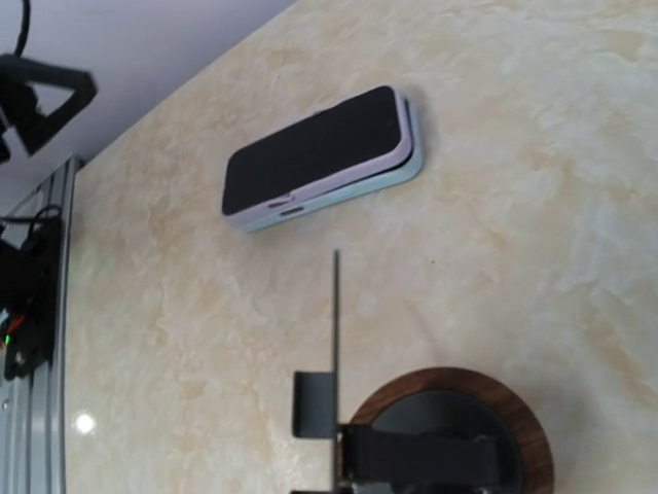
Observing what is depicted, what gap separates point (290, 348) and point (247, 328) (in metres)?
0.04

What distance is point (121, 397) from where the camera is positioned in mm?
378

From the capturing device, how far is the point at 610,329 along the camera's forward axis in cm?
23.1

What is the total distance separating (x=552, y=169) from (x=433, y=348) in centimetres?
12.6

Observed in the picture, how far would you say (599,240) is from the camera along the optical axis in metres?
0.26

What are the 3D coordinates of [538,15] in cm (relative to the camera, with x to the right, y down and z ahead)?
(16.2, -17.5, 36.0)

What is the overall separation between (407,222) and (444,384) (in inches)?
5.27

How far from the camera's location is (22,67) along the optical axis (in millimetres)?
283

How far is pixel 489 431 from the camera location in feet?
0.63

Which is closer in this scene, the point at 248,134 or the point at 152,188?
the point at 248,134

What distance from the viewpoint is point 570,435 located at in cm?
21.7

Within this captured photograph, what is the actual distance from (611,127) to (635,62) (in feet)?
0.19

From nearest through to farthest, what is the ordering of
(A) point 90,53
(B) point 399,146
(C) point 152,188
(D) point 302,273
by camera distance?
(B) point 399,146 < (D) point 302,273 < (C) point 152,188 < (A) point 90,53

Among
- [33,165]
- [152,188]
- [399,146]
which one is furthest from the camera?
[33,165]

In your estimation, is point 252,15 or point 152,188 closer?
point 152,188

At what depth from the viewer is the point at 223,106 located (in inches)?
20.33

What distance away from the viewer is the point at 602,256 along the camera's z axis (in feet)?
0.82

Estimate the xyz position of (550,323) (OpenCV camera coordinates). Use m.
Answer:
(0.113, 0.038, 0.249)

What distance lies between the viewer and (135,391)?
14.70 inches

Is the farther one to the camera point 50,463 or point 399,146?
point 50,463

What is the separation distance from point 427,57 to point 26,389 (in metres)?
0.47

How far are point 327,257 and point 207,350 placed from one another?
0.11 meters

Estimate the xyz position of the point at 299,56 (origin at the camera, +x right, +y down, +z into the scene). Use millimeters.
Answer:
(-24, -186, 493)
